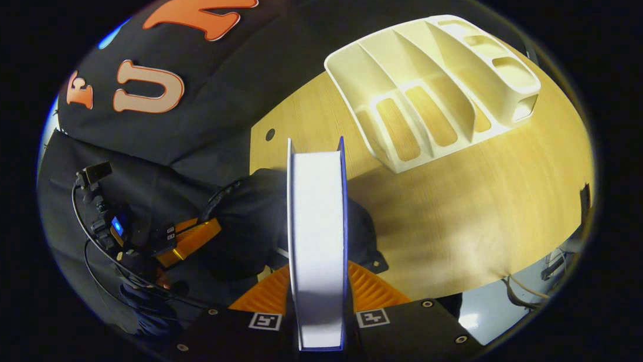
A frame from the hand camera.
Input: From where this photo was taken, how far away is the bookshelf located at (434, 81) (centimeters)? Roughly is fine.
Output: 32 centimeters.
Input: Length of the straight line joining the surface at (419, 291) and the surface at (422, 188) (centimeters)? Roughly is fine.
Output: 22 centimeters.
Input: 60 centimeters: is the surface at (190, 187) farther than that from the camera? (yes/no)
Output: Yes.
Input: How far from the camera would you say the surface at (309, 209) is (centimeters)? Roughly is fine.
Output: 13 centimeters.
